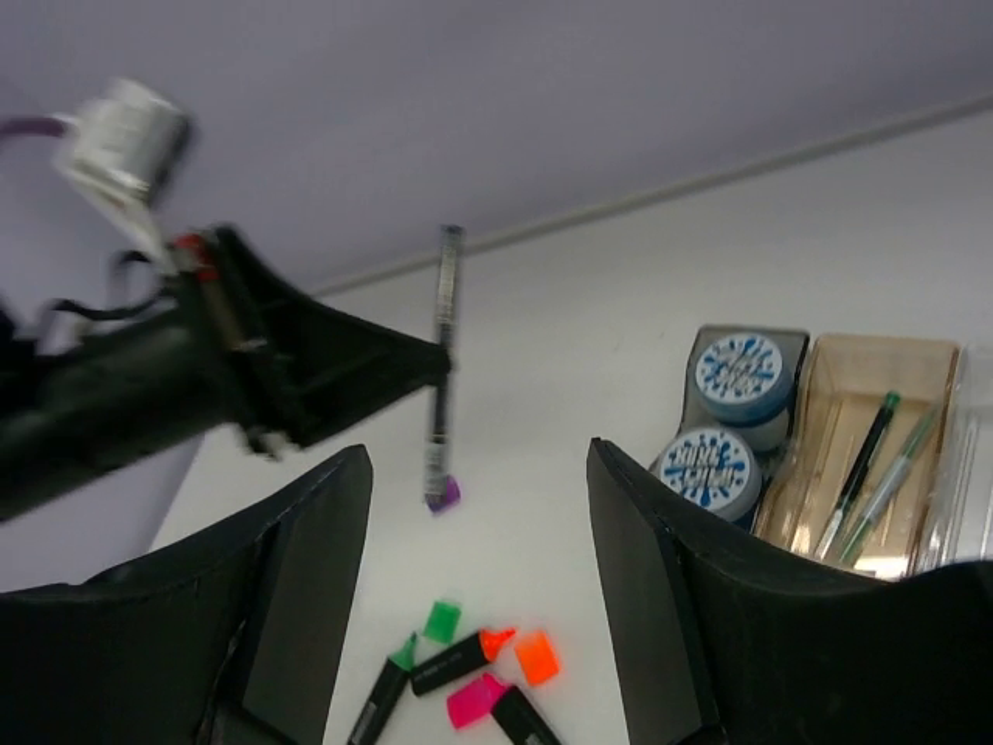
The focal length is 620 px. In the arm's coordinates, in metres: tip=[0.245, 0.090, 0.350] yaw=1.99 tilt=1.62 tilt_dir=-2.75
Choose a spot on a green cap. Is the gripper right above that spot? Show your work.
Green cap: pixel (442, 621)
Where the gripper would land: (779, 736)
Gap right in the picture ≈ -0.238 m
Gap up in the picture ≈ 0.113 m
Picture right, in the arm's axes = (cos(yaw), sin(yaw)) = (cos(1.99), sin(1.99)) = (-0.407, 0.913)
Picture up, in the arm's axes = (-sin(yaw), cos(yaw)) = (-0.913, -0.407)
Move = gap right × picture right + gap up × picture up = -0.238 × (-0.407, 0.913) + 0.113 × (-0.913, -0.407) = (-0.006, -0.263) m
Goal = tip + move = (0.245, 0.090) + (-0.006, -0.263) = (0.239, -0.173) m
Length of the move = √((-0.006)² + (-0.263)²) = 0.263 m
Lined up (within 0.02 m)? 0.263 ≥ 0.02, so no
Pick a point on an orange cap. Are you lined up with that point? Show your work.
Orange cap: pixel (536, 655)
Where the gripper would land: (779, 736)
Gap right in the picture ≈ -0.150 m
Gap up in the picture ≈ 0.068 m
Picture right, in the arm's axes = (cos(yaw), sin(yaw)) = (cos(1.99), sin(1.99)) = (-0.407, 0.913)
Picture up, in the arm's axes = (-sin(yaw), cos(yaw)) = (-0.913, -0.407)
Move = gap right × picture right + gap up × picture up = -0.150 × (-0.407, 0.913) + 0.068 × (-0.913, -0.407) = (-0.001, -0.165) m
Goal = tip + move = (0.245, 0.090) + (-0.001, -0.165) = (0.244, -0.075) m
Length of the move = √((-0.001)² + (-0.165)²) = 0.165 m
Lined up (within 0.02 m)? 0.165 ≥ 0.02, so no
